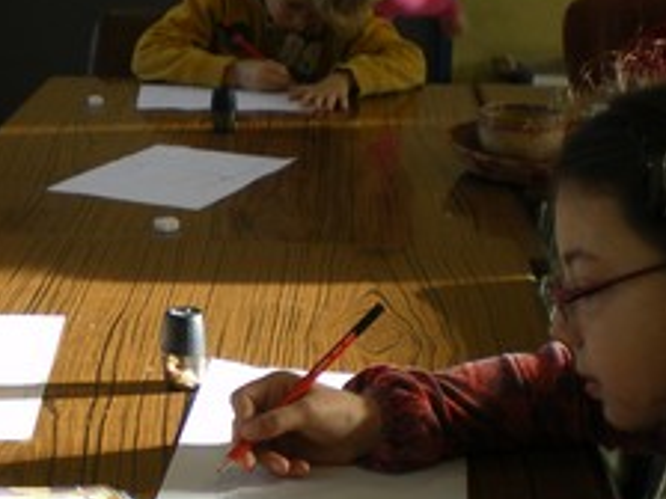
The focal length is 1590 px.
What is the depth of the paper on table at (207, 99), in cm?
266.6
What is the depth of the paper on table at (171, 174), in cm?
219.7
